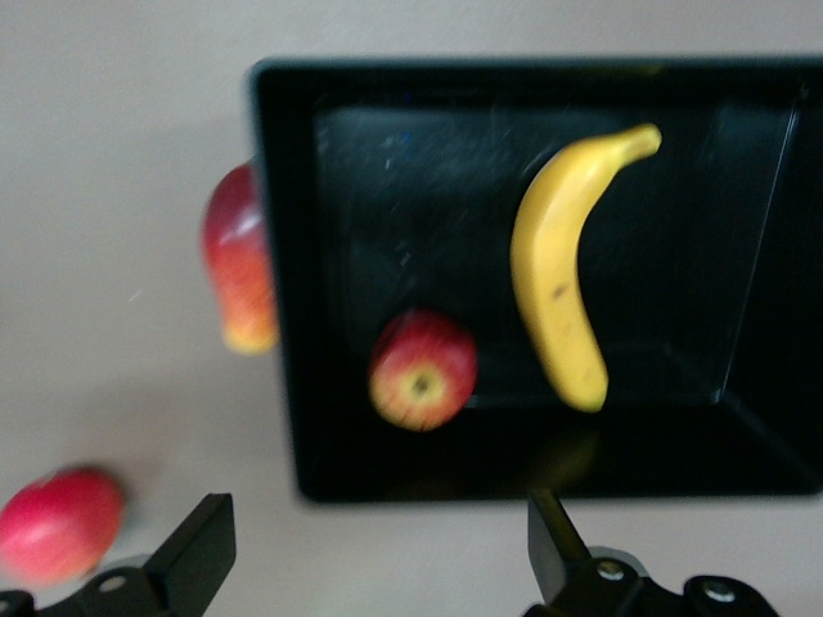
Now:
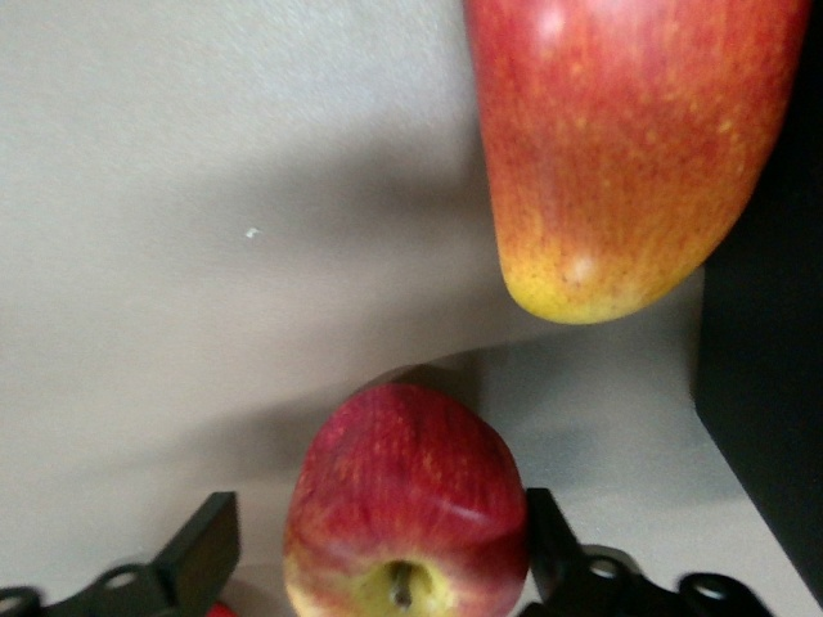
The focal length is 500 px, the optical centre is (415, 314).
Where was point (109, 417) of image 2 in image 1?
[56, 370]
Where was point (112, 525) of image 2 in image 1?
[48, 427]
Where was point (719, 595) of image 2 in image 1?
on the gripper
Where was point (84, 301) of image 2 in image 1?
[53, 315]
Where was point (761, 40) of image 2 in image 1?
[263, 279]
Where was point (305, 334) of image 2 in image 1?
[155, 342]
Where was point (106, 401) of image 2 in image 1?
[56, 362]
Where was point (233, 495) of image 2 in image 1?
on the gripper
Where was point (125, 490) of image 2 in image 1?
[58, 408]
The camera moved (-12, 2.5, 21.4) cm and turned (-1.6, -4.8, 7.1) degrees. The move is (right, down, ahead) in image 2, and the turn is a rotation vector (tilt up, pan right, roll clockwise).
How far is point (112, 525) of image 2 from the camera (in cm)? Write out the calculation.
In image 1: (48, 427)
Lens distortion: small
Corrected for the turn = (48, 427) rotated by (1.6, 4.8, -7.1) degrees = (125, 446)
Disparity in y = 446 - 525 = -79 px
Pixels from centre = 446 - 314 = 132 px
Depth = (focal length * move down - pixels from centre * move ahead) / disparity = (500 * 2.5 - 132 * 21.4) / (-79) = (1250 - 2824.8) / (-79) = -1574.8 / (-79) = 19.9 cm
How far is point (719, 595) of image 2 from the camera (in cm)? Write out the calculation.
In image 1: it moves with the camera, so can't triangulate
Estimated depth: about 9.3 cm
